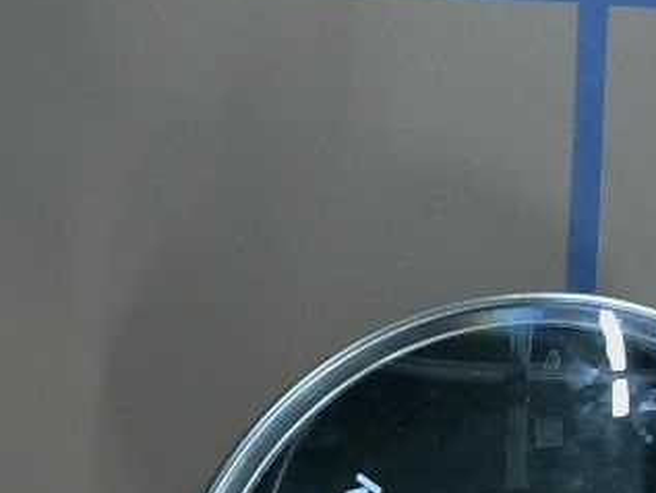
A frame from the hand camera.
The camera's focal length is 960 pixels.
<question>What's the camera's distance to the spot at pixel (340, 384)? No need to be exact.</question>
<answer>roughly 9 inches</answer>
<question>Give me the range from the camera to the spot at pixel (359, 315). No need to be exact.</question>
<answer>roughly 12 inches</answer>
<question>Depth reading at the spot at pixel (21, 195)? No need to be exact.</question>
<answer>roughly 13 inches</answer>
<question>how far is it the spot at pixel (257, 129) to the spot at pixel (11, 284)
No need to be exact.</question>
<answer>roughly 4 inches</answer>
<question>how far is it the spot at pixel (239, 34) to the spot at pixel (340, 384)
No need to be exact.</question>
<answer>roughly 6 inches</answer>
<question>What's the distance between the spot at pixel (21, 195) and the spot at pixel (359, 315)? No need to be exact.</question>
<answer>roughly 5 inches</answer>
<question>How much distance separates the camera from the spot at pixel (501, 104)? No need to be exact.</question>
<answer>roughly 12 inches</answer>
